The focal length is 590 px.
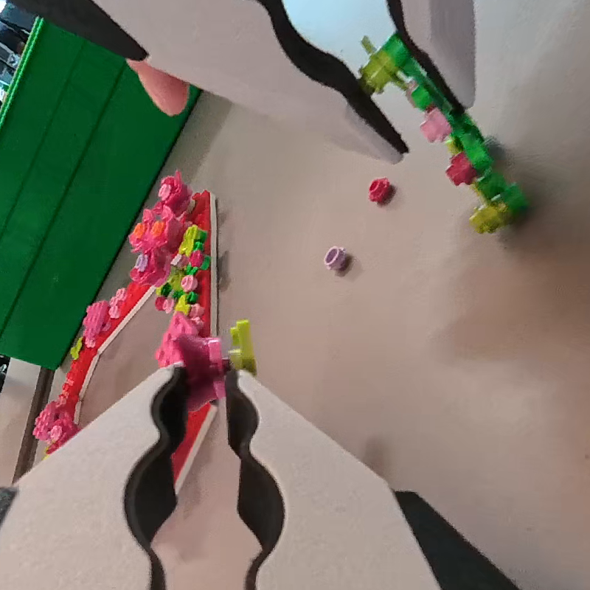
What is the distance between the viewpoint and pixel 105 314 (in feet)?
1.167

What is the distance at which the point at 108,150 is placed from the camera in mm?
405

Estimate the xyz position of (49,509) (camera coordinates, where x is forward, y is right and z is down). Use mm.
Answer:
(81, -37, 32)

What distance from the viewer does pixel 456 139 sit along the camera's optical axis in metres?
0.152

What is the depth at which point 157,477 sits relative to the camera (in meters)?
0.097

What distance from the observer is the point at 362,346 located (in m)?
0.181

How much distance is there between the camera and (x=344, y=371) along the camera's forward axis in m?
0.182

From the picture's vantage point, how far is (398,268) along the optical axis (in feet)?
0.613

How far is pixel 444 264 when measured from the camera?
0.173 metres

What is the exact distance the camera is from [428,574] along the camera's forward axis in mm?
78
